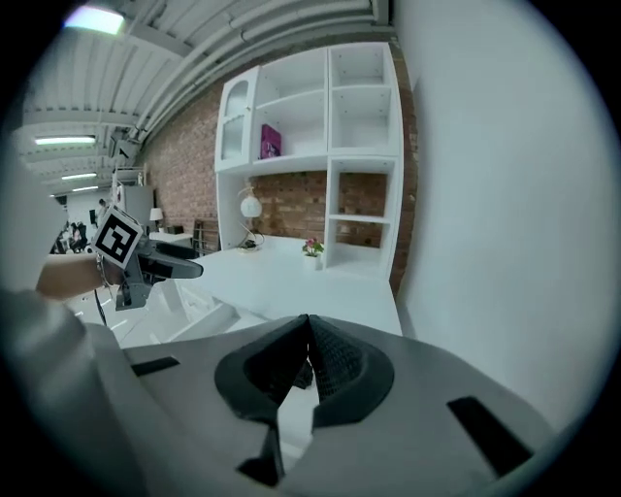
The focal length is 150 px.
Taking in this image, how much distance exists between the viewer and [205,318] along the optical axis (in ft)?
1.325

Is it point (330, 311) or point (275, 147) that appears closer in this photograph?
point (330, 311)

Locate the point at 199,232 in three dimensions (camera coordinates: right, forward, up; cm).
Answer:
(-115.7, 130.1, 14.7)

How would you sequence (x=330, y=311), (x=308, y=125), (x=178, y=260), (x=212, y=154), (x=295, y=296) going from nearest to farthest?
(x=178, y=260)
(x=330, y=311)
(x=295, y=296)
(x=308, y=125)
(x=212, y=154)

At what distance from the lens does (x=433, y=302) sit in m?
0.437

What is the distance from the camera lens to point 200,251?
1.332 metres

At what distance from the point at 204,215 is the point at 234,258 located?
0.936 meters

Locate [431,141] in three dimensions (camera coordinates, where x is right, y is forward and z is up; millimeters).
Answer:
(557, 476, 489)

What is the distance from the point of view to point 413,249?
72.8 centimetres

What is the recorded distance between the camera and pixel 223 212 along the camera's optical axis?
845 millimetres

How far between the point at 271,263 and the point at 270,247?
28.7 cm

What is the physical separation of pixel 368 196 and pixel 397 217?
0.341m

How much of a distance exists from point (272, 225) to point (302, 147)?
575 mm

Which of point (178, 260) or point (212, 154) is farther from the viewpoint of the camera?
point (212, 154)

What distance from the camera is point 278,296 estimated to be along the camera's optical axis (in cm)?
47.0

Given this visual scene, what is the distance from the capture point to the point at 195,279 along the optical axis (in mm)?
524

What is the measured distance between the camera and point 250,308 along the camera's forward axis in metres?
0.405

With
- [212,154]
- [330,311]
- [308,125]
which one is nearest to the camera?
[330,311]

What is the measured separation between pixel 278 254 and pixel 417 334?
813 millimetres

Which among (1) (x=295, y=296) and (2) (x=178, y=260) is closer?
(2) (x=178, y=260)

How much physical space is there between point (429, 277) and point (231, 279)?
82.6 centimetres

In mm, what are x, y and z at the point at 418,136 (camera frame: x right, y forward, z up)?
(611, 602, 627)

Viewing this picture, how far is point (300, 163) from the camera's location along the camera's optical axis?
2.179 feet
